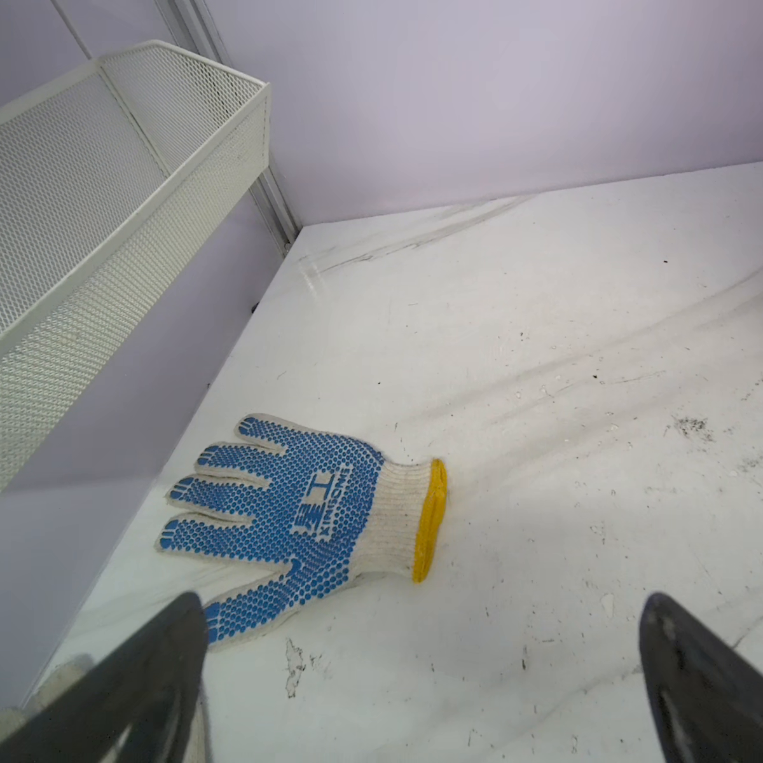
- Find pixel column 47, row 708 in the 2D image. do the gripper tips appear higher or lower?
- In the 2D image, the gripper tips appear higher than pixel column 47, row 708.
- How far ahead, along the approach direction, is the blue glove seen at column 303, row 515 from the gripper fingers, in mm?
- Roughly 167 millimeters ahead of the tips.
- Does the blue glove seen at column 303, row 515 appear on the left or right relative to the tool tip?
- Left for the blue glove seen at column 303, row 515.
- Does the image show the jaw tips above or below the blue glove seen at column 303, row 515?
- In the image, the jaw tips are below the blue glove seen at column 303, row 515.
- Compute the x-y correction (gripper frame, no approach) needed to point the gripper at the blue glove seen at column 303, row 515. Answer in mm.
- Shift 83 millimeters to the left and 129 millimeters down.
